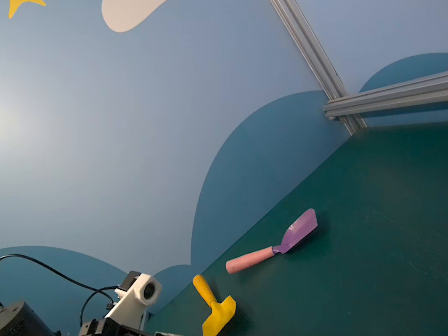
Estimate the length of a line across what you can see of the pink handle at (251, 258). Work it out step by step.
Physical span ≈ 9.8 cm
Edge pixels: (226, 268), (273, 251)
Span in pixels = √((273 − 226)² + (268 − 251)²) = 50 px
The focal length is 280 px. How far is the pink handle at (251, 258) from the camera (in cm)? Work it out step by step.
Distance from the camera = focal length × physical span ÷ span in pixels = 280 × 9.8 ÷ 50 = 54.9 cm
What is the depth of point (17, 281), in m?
0.675
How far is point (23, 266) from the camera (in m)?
0.673
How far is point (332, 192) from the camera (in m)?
0.571
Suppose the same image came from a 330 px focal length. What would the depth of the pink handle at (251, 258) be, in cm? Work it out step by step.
Distance from the camera = focal length × physical span ÷ span in pixels = 330 × 9.8 ÷ 50 = 64.7 cm
